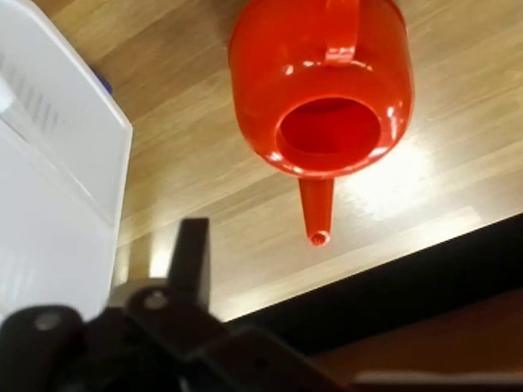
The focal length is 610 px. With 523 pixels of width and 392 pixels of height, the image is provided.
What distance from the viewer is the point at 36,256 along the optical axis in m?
0.254

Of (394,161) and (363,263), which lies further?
(363,263)

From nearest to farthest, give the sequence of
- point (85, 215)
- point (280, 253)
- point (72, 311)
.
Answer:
point (72, 311), point (85, 215), point (280, 253)

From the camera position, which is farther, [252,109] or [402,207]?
[402,207]

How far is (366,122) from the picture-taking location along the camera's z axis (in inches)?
14.09

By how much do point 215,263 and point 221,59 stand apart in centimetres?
25.5

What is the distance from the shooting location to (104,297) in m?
0.305

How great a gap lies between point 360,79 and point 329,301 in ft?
6.961

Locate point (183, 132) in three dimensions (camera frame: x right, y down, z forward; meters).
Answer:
(-0.061, -0.050, 0.472)

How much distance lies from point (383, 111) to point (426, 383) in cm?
25.1

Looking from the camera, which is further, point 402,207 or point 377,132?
point 402,207

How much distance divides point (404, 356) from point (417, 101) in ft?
6.092

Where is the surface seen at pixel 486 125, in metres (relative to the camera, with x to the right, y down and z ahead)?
(0.174, -0.055, 0.471)

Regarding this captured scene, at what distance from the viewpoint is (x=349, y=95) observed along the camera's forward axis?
1.063ft

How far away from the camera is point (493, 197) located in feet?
1.772

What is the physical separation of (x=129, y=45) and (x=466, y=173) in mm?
293

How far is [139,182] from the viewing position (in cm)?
51.8

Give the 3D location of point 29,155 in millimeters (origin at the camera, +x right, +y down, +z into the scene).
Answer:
(-101, -18, 267)

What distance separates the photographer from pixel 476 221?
569 millimetres

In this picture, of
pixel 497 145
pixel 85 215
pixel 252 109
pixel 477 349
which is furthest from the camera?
pixel 477 349

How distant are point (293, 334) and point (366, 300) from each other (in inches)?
15.16

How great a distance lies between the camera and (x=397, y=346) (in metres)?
2.194

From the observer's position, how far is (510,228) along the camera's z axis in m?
2.025
